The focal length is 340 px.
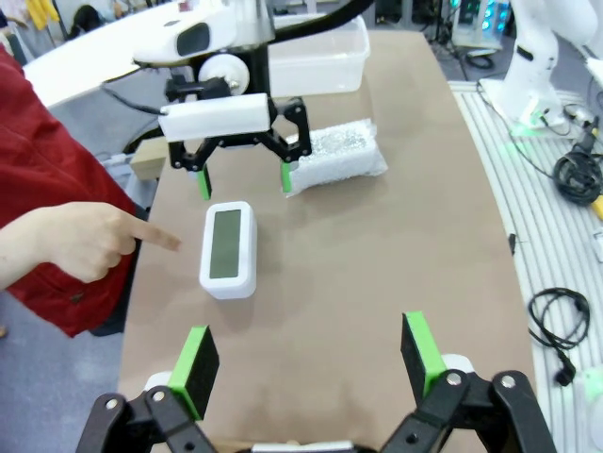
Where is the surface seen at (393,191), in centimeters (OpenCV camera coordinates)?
(14.5, -6.6, 53.9)

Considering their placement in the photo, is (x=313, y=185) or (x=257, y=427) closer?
(x=257, y=427)

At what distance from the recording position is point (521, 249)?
60.0 centimetres

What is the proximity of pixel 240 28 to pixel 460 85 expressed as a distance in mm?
844

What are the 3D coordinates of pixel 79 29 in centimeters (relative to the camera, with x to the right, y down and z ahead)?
(-245.1, -221.3, 269.5)

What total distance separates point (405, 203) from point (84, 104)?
9.852 feet

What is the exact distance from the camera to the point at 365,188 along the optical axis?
54.8cm

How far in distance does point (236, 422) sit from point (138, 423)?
14.05 inches

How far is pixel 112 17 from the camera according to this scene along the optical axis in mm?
2736

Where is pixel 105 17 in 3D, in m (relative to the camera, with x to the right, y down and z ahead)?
(-2.119, -2.289, 2.699)

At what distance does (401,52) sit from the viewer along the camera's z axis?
0.739 meters

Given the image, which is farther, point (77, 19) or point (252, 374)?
point (77, 19)

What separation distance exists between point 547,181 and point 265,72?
0.734 meters

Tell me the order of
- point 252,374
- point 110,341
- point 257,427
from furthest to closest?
point 110,341, point 252,374, point 257,427

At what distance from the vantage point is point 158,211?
570 millimetres

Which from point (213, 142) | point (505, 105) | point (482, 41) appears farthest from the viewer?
point (482, 41)

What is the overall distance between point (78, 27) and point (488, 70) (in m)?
3.987

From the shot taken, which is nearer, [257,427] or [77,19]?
[257,427]

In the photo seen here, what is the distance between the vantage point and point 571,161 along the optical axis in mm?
661

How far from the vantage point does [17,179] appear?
419 millimetres

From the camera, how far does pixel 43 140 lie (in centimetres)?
48.2

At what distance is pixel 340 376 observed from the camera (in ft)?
1.344

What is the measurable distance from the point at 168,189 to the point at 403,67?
577 mm
